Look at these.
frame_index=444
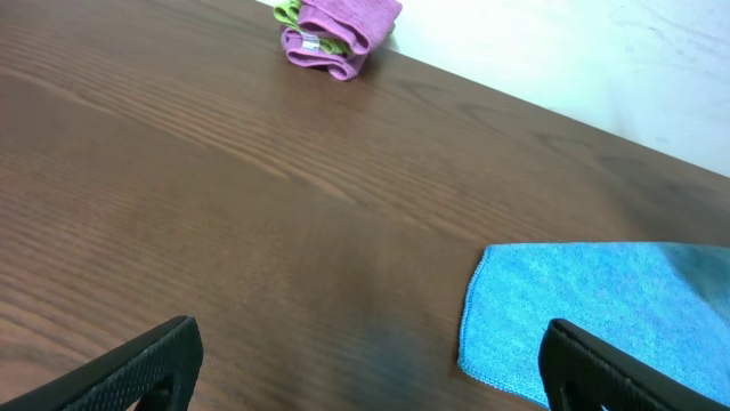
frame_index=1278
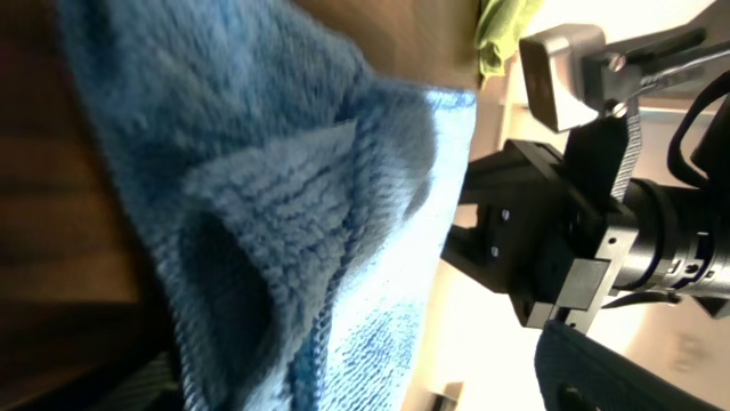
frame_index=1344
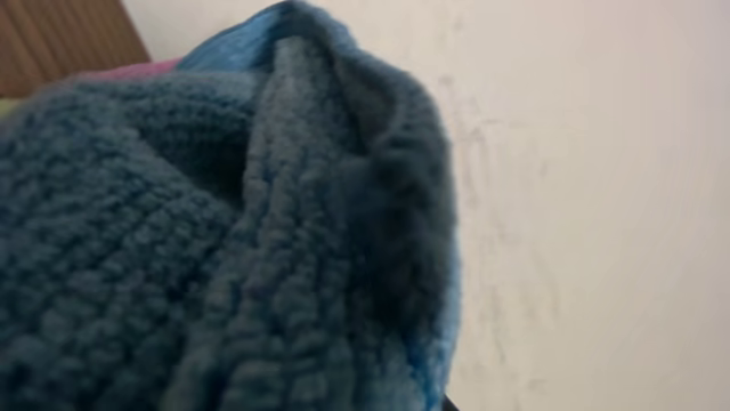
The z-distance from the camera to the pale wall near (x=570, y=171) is 23.9 cm.
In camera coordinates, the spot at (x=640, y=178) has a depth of 23.8 cm.
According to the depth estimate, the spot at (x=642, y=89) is 22.5 cm from the camera.
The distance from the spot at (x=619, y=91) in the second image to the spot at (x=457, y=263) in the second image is 10.6 cm.
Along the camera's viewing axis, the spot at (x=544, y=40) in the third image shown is 21.9 cm out.
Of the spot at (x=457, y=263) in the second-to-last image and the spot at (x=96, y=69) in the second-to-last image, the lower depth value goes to the spot at (x=96, y=69) in the second-to-last image.
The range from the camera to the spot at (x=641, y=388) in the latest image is 28.4 cm.
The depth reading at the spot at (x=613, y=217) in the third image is 24.5 cm.
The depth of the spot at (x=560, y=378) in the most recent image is 28.4 cm.
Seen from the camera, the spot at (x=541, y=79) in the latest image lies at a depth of 22.5 cm.
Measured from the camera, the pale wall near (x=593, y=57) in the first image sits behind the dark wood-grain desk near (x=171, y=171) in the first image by 24.0 cm.
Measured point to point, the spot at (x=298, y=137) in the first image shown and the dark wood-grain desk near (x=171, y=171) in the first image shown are 12.1 cm apart.
